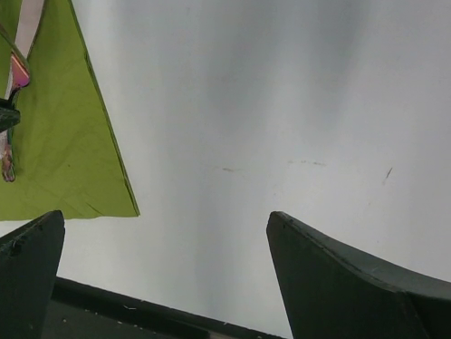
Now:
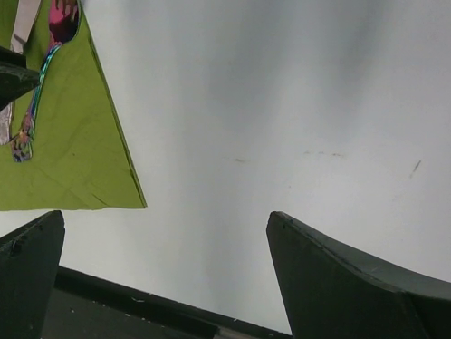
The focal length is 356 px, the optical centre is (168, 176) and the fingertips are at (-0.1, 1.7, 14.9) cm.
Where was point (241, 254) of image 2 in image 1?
[231, 260]
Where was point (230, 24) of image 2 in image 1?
[221, 44]
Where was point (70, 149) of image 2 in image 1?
[65, 160]
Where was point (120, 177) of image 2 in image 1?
[114, 186]
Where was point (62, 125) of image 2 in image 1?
[57, 138]
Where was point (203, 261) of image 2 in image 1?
[194, 267]
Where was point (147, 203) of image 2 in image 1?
[140, 211]
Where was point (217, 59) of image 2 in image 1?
[209, 75]
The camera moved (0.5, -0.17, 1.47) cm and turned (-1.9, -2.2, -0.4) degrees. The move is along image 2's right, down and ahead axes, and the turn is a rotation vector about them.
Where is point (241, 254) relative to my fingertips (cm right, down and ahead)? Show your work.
Same point in image 1: (231, 260)
Lens distortion: small
With the camera's turn undone = (231, 260) rotated by (1.9, 2.2, 0.4) degrees = (244, 249)
Disparity in y = 249 − 254 = -5 px, too small to triangulate
Estimated depth ≈ 28.8 cm
Right of the camera = (x − centre x) × depth ÷ focal length = (241 − 168) × 28.8 ÷ 356 = 5.9 cm
Down from the camera = (y − centre y) × depth ÷ focal length = (254 − 176) × 28.8 ÷ 356 = 6.3 cm
From the fingertips = (right, down, depth) − fingertips = (5.9, 6.3, 28.8) − (-0.1, 1.7, 14.9) = (6.0, 4.6, 13.9) cm
Between the fingers? no
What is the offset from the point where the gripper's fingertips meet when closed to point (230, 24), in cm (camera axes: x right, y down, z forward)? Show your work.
Same point in image 1: (221, 44)
Lens distortion: small
With the camera's turn undone = (221, 44) rotated by (1.9, 2.2, 0.4) degrees = (237, 30)
Disparity in x = 237 − 230 = 7 px, too small to triangulate
Estimated depth ≈ 21.0 cm
Right of the camera = (x − centre x) × depth ÷ focal length = (230 − 168) × 21.0 ÷ 356 = 3.7 cm
Down from the camera = (y − centre y) × depth ÷ focal length = (24 − 176) × 21.0 ÷ 356 = -9.0 cm
From the fingertips = (right, down, depth) − fingertips = (3.7, -9.0, 21.0) − (-0.1, 1.7, 14.9) = (3.8, -10.7, 6.1) cm
Between the fingers? no
